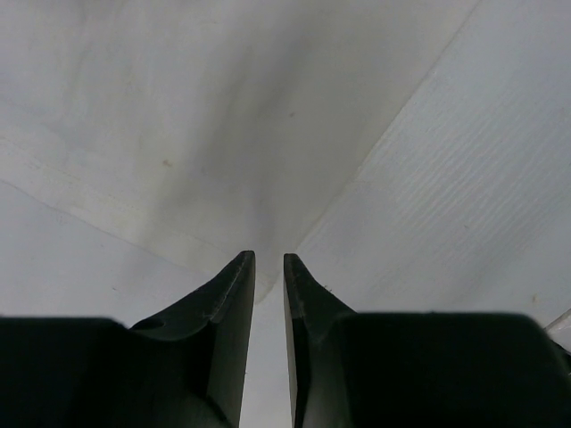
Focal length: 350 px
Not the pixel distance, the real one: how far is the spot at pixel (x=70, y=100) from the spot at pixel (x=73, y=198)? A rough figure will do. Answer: about 0.05 meters
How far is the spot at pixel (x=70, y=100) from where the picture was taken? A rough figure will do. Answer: about 0.15 meters
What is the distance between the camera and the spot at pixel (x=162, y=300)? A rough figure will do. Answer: about 0.20 meters
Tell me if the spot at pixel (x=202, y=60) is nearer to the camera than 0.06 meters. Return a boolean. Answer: false
